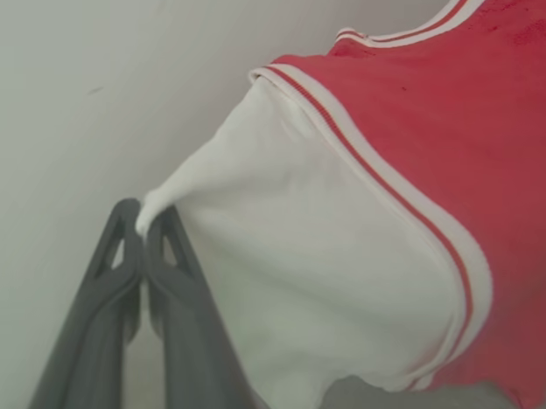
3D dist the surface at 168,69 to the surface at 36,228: 6.5 inches
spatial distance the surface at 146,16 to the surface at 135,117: 2.9 inches
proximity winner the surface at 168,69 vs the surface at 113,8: the surface at 113,8
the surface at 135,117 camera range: 12.0 inches
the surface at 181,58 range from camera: 11.8 inches
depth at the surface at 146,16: 10.7 inches
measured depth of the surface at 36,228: 12.3 inches
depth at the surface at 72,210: 12.6 inches
